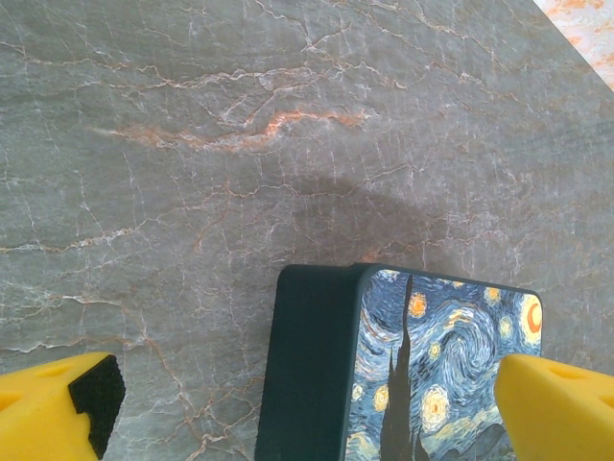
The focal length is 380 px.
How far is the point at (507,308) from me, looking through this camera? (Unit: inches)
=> 9.2 inches
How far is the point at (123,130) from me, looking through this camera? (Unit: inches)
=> 7.3 inches
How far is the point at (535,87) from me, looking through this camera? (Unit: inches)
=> 16.9 inches
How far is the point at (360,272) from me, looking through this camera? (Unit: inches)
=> 6.7 inches
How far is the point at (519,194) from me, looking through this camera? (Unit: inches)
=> 15.6 inches
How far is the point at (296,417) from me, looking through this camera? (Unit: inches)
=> 7.4 inches
